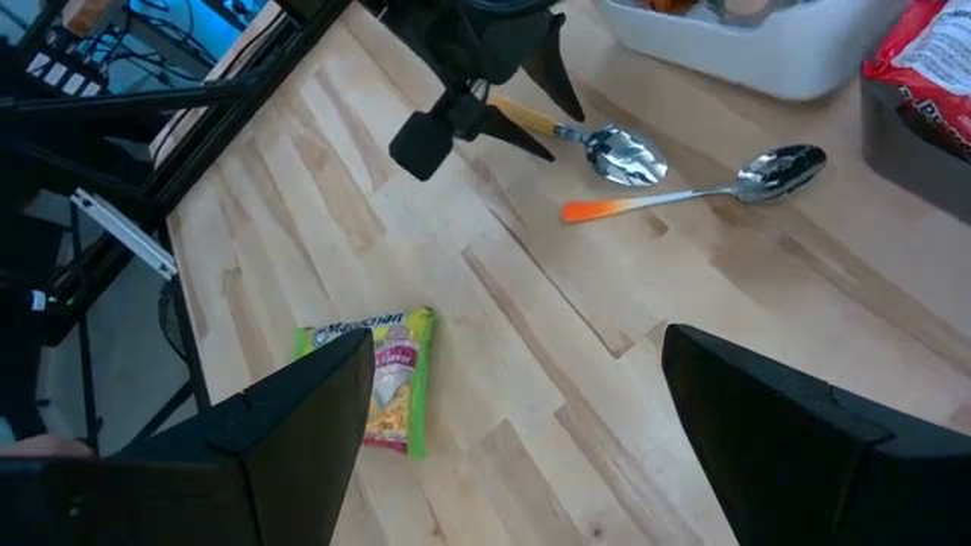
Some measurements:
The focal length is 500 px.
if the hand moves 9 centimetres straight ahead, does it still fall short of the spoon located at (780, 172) yes
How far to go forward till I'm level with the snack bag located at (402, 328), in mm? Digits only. 252
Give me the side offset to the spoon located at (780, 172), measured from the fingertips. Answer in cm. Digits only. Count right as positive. +16.8
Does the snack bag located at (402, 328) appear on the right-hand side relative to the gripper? no
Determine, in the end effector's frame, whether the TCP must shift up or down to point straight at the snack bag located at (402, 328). down
